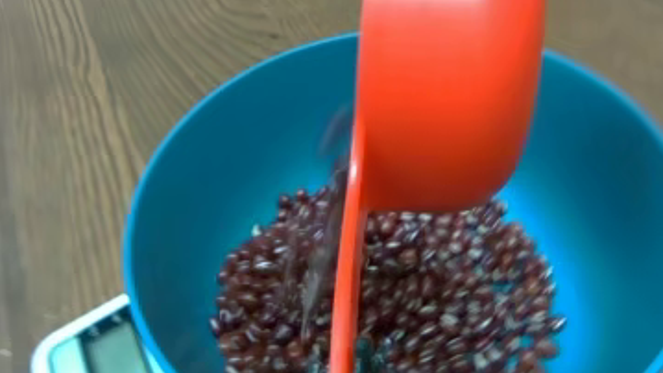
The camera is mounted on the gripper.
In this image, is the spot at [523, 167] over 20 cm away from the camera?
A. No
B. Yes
B.
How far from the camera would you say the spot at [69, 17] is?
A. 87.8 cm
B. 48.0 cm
B.
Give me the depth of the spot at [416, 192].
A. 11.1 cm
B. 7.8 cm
A.
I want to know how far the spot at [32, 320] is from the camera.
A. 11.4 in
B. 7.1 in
A.
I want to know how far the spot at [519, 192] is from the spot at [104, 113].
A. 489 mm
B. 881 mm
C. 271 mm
C.
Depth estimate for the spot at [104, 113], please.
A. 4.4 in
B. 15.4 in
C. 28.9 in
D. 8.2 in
B.
